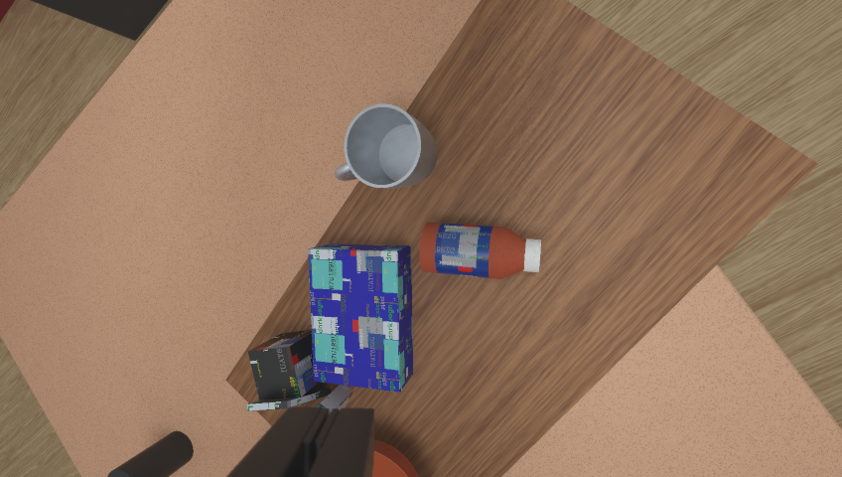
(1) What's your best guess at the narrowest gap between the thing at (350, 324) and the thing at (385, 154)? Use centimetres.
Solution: 6.0
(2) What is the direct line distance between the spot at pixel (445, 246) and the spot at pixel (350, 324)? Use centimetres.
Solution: 12.9
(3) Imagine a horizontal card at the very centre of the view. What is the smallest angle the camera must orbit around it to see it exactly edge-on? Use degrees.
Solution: 73
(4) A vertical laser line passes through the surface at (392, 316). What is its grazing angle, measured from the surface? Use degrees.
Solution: 89
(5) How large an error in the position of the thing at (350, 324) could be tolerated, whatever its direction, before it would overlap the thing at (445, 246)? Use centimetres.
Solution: 2.2
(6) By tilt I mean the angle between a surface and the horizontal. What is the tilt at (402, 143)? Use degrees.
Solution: 0
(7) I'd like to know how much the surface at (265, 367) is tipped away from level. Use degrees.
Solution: 0
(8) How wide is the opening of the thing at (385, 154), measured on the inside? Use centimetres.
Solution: 6.6
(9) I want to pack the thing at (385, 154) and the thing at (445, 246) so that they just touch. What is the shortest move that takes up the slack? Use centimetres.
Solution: 3.9
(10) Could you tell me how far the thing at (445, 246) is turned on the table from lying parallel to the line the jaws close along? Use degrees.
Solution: 2
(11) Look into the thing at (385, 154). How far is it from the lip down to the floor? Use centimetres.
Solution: 6.8
